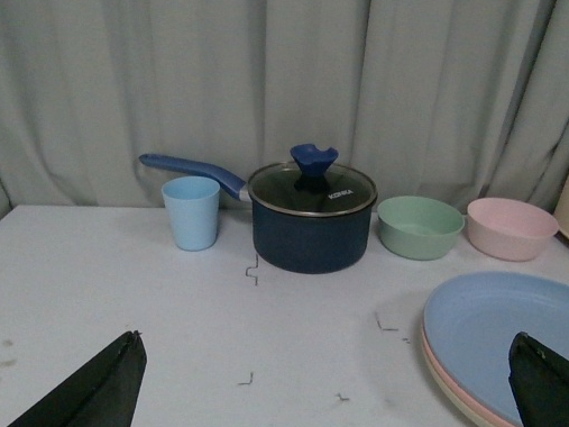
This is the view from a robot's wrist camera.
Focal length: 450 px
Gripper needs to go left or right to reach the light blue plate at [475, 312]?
Right.
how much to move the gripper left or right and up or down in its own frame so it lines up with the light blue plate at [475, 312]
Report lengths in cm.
Right by 21.0 centimeters, down by 24.4 centimeters.
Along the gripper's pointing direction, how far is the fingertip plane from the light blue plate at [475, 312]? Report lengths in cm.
30.8 centimeters.
